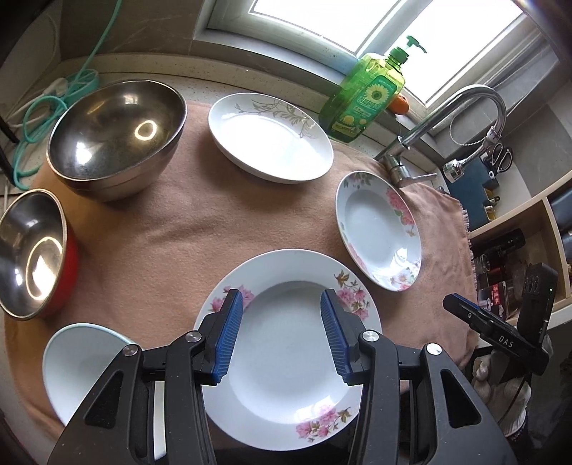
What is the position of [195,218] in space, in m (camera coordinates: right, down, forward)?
(-0.086, -0.018, 0.203)

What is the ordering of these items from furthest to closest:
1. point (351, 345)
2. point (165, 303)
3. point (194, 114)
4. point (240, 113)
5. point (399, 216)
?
point (399, 216) > point (240, 113) > point (194, 114) > point (165, 303) > point (351, 345)

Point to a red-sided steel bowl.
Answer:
[32, 254]

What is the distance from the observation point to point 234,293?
0.12 meters

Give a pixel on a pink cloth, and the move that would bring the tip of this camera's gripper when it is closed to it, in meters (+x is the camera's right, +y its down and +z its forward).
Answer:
(178, 229), offset (-0.100, -0.043, 0.064)

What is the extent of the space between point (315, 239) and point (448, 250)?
391 millimetres

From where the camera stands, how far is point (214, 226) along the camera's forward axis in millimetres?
210

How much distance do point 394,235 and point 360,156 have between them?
16.2cm

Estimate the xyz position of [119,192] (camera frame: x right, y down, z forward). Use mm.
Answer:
(-134, -37, 142)

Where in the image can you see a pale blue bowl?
(78,364)

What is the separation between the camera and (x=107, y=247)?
6.21 inches

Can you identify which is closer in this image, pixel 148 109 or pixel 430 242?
pixel 148 109

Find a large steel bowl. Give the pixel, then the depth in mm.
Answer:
[114,132], 159 mm

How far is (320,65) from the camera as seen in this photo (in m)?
0.40

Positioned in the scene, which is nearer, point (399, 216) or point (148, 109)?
point (148, 109)

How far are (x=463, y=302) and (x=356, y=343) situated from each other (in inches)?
7.45

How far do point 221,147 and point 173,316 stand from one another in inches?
6.97

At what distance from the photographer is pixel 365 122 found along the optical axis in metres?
0.38

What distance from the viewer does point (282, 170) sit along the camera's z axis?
277 millimetres

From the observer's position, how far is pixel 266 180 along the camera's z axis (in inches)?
10.14

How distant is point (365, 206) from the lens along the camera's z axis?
0.31m
